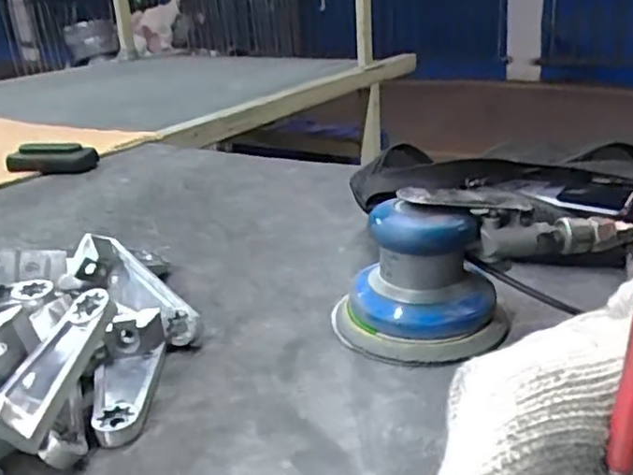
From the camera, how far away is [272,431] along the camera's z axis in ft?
1.156

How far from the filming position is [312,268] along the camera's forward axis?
55.0cm

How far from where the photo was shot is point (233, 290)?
0.514m

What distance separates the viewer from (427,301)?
1.358 feet

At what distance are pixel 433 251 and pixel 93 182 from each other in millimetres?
546

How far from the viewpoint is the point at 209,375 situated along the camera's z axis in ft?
1.323

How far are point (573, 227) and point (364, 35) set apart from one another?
4.535 feet

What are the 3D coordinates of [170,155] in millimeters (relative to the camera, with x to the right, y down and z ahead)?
(-206, -116, 923)

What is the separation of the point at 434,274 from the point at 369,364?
7.0 centimetres

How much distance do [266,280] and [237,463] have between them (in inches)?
8.40

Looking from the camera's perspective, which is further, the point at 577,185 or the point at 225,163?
the point at 225,163

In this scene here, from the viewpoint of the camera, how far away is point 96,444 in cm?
34.9

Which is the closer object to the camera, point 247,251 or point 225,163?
point 247,251

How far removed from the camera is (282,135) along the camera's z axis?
188.3 centimetres

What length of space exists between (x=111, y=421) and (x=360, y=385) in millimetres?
141

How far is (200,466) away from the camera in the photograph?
0.331 meters

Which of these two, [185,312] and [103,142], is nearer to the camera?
[185,312]

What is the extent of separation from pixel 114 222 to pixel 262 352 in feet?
0.994

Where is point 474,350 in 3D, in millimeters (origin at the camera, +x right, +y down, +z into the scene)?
(100, 71, 406)

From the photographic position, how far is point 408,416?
0.359 meters

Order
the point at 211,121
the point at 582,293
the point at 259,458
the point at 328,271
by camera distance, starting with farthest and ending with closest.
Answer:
the point at 211,121 → the point at 328,271 → the point at 582,293 → the point at 259,458

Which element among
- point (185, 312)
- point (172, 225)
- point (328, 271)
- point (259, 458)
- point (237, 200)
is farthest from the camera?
point (237, 200)

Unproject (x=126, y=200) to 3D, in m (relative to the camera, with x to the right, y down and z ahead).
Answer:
(-0.213, -0.042, 0.738)
